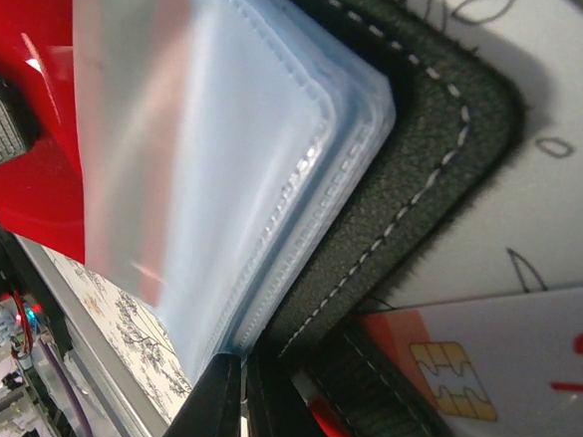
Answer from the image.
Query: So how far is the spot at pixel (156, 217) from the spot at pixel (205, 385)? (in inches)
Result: approx. 1.3 inches
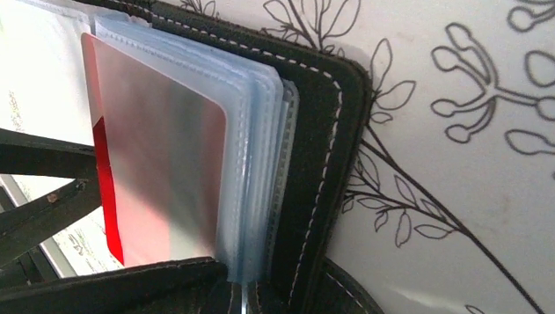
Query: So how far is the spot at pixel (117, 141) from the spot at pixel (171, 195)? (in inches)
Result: approx. 1.0 inches
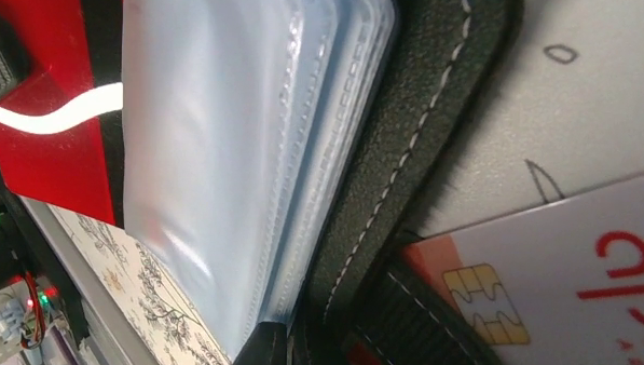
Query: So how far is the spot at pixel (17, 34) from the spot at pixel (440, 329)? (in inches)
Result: approx. 4.1 inches
